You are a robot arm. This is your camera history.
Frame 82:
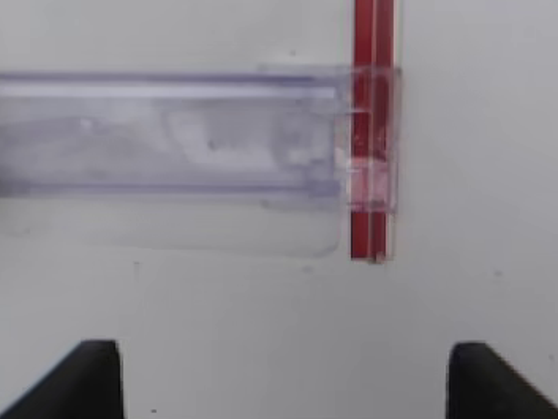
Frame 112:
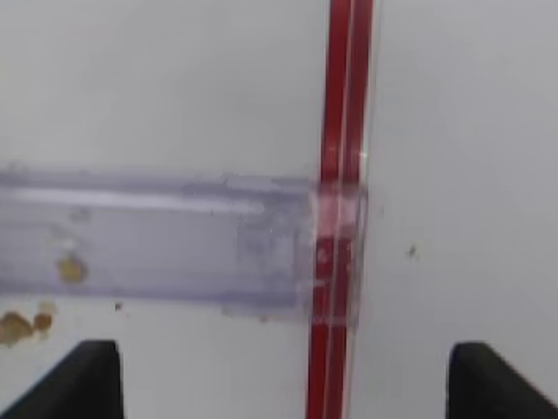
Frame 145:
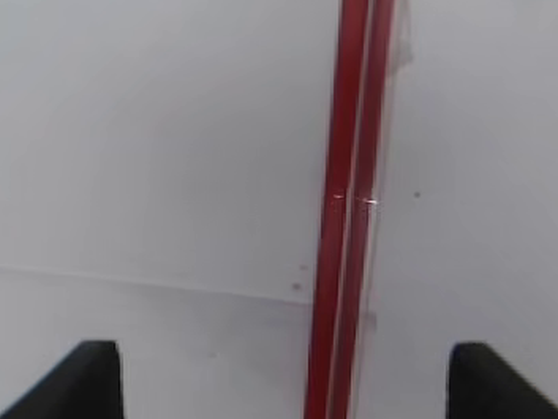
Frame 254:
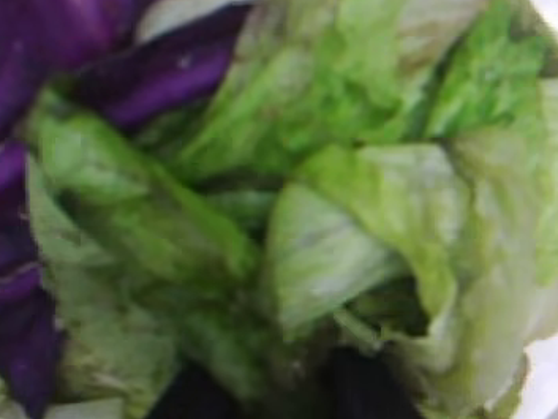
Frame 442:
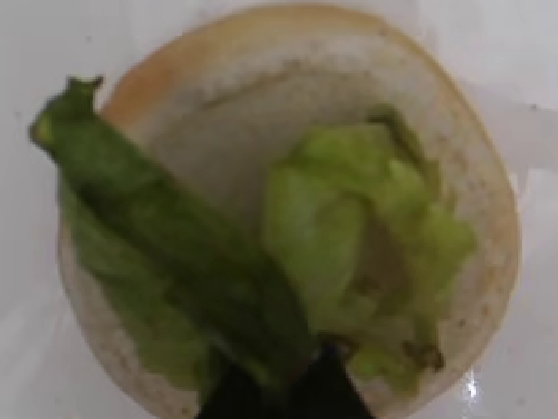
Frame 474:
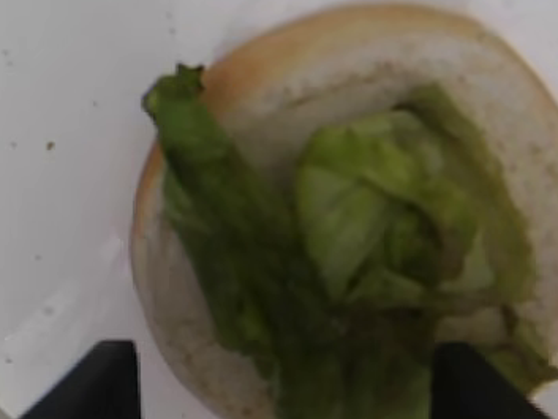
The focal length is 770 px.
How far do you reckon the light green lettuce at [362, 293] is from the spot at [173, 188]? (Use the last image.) approx. 3.7 centimeters
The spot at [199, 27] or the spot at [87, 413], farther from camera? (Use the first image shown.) the spot at [199, 27]
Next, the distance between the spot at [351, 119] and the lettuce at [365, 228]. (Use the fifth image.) approx. 3.4 centimeters
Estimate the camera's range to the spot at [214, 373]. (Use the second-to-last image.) approx. 10.8 centimeters
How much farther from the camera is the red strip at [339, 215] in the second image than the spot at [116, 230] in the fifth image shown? 10.0 centimeters
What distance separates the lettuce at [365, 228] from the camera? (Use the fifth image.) approx. 11.4 centimeters
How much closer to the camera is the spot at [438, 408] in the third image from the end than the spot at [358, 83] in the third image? 5.7 centimeters
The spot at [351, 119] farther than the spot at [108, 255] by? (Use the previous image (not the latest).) approx. 3.9 centimeters
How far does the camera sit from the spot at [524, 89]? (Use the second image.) approx. 18.7 centimeters
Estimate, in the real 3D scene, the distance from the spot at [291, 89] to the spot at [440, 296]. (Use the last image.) approx. 4.5 centimeters
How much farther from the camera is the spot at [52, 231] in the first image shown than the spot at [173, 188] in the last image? 9.2 centimeters
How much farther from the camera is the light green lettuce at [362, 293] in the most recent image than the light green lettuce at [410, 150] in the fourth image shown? 3.4 centimeters
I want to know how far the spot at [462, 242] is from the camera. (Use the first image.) approx. 21.6 centimeters
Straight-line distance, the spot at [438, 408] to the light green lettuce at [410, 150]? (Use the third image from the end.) approx. 3.4 centimeters
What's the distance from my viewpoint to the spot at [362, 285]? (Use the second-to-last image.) approx. 11.8 centimeters
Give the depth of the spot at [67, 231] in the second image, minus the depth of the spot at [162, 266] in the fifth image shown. 10.3 centimeters
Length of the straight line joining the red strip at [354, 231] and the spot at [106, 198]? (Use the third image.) approx. 5.5 centimeters
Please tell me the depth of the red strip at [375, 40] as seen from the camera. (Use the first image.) approx. 19.8 centimeters
